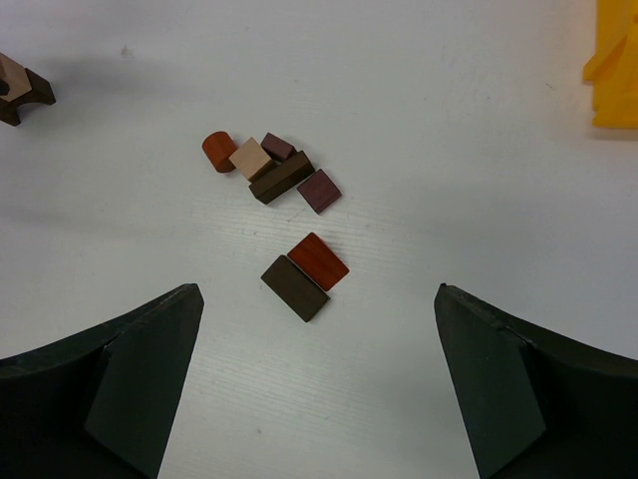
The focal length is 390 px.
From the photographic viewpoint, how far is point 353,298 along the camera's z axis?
354mm

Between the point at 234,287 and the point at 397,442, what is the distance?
198mm

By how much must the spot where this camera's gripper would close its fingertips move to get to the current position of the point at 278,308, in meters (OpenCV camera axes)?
(-0.034, 0.045, 0.216)

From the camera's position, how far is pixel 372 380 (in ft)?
1.122

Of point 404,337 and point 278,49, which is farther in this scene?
point 278,49

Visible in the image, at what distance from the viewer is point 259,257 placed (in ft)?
1.227

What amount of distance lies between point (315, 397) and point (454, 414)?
11.8 centimetres

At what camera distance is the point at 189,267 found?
385 millimetres

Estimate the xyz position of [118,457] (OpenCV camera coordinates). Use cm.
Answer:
(-4.5, 5.0, 8.9)

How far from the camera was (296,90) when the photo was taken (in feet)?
1.278

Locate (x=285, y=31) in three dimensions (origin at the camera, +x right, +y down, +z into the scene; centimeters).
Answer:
(-3.1, -21.2, 40.0)

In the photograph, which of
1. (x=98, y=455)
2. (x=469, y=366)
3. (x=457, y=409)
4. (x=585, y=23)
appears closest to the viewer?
(x=98, y=455)

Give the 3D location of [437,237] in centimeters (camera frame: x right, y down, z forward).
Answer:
(10.8, -0.1, 34.8)

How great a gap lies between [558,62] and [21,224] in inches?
22.24

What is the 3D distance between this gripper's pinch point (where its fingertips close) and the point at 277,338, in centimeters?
22.7

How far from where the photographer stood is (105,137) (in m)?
0.422

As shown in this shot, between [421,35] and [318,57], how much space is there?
0.101 m

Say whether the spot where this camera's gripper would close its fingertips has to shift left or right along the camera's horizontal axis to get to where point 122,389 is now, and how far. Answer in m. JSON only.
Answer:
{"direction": "left", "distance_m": 0.045}

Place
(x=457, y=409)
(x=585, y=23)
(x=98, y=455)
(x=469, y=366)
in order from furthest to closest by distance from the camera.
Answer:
(x=585, y=23) → (x=457, y=409) → (x=469, y=366) → (x=98, y=455)

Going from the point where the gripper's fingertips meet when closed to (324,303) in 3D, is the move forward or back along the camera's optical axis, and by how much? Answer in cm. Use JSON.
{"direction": "forward", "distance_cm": 19.7}

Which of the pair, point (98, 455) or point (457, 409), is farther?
point (457, 409)

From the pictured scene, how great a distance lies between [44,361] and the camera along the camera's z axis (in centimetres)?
7.4

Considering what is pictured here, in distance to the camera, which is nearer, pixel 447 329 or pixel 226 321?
pixel 447 329

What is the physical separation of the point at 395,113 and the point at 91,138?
325 millimetres

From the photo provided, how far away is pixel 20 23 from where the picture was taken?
1.518 feet

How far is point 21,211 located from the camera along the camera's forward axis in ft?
1.406

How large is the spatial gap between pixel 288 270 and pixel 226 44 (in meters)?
0.250
